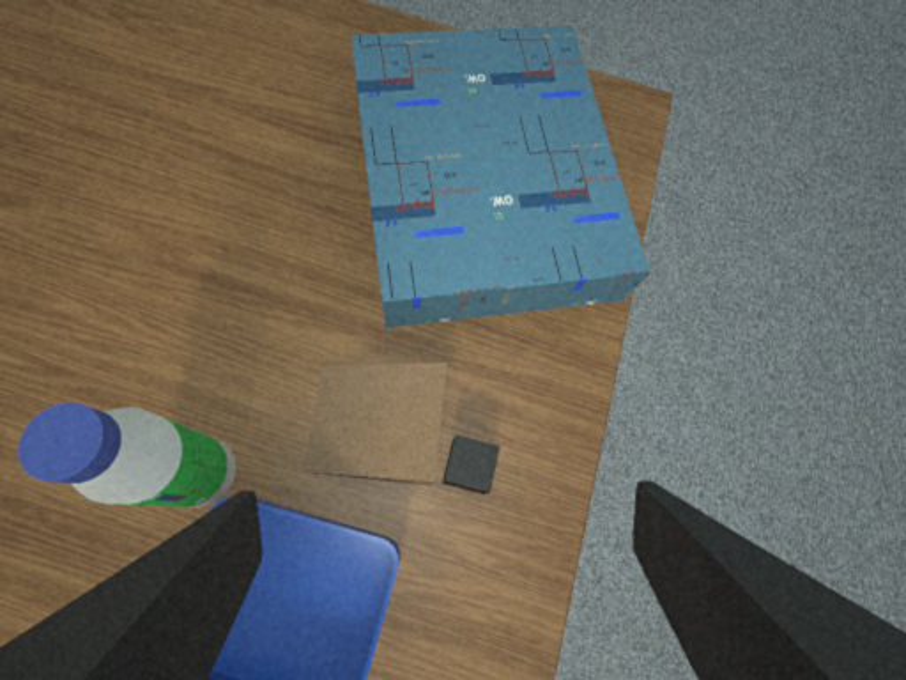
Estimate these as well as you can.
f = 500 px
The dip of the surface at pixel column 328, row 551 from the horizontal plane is 0 deg.
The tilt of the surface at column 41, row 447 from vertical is 90 deg.
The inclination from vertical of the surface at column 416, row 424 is 64 deg.
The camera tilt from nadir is 20 deg.
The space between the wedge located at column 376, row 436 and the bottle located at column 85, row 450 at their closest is 4.2 centimetres.
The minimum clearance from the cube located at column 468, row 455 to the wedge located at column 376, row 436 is 0.7 centimetres.
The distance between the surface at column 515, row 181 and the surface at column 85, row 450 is 29.0 centimetres.
